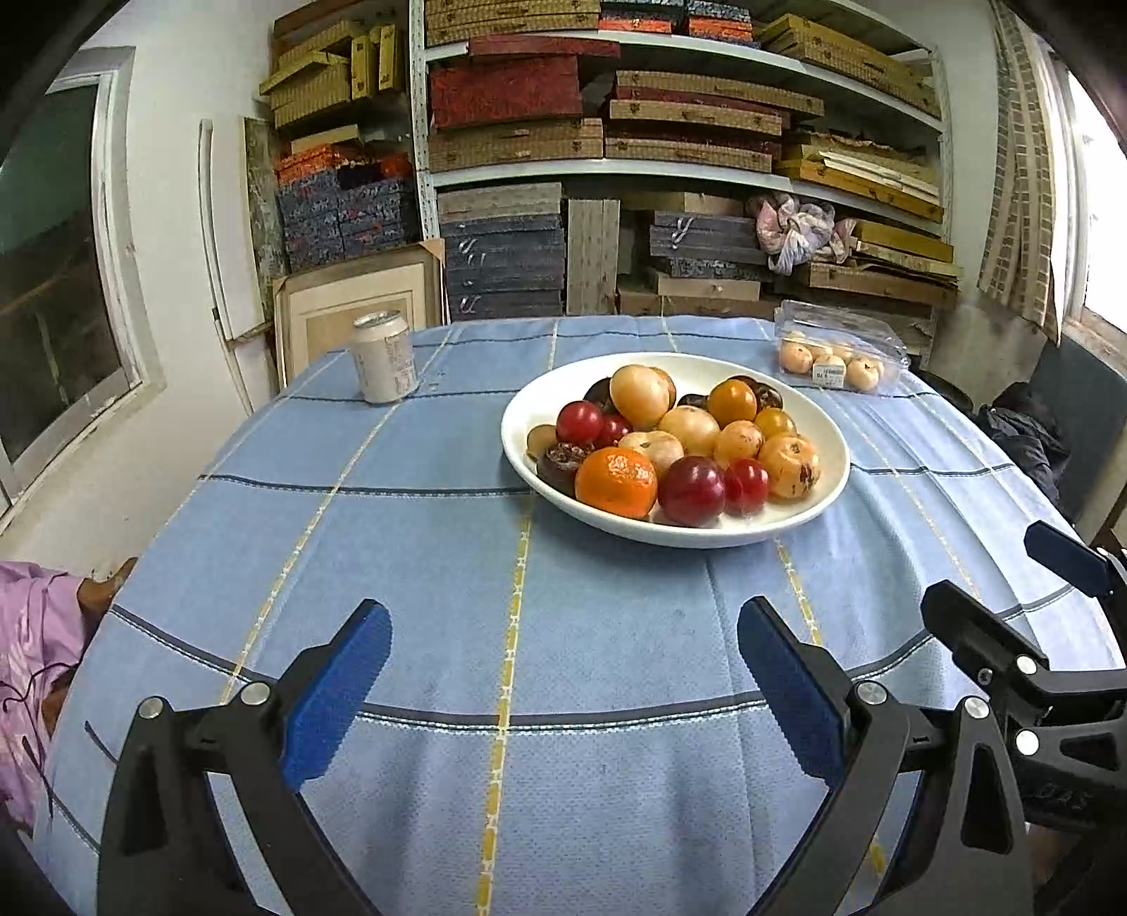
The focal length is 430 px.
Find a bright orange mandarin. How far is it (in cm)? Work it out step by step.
Location: (617, 481)
Edge pixels: (578, 469), (657, 491)
Size in pixels = sqrt((657 - 578)^2 + (491 - 469)^2) = 82 px
Real size ≈ 4.4 cm
Depth = focal length * real size / size in pixels = 430 * 4.4 / 82 = 23.1 cm
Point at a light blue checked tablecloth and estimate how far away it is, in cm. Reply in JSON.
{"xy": [437, 564], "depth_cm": 24.2}
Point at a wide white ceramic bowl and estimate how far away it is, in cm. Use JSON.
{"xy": [832, 452], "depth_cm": 27.0}
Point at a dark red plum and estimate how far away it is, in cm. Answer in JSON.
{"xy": [692, 490], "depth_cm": 22.8}
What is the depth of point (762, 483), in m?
0.242
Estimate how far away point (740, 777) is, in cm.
13.7
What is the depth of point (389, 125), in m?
1.165
